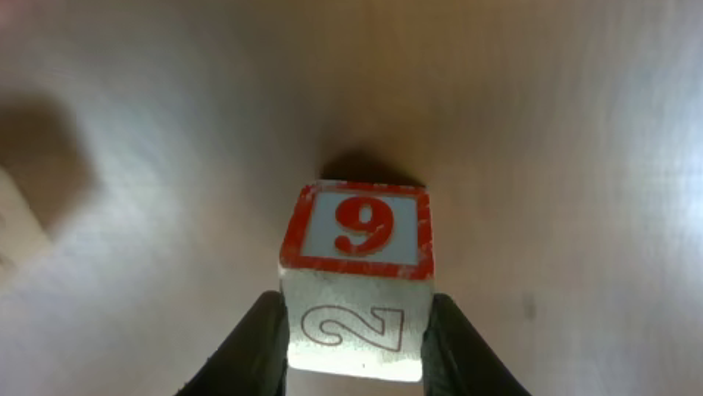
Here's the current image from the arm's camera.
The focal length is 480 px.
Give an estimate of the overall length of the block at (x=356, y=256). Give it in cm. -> 3.9
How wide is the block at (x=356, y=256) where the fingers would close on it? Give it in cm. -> 2.7
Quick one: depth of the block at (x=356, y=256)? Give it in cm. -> 9.0
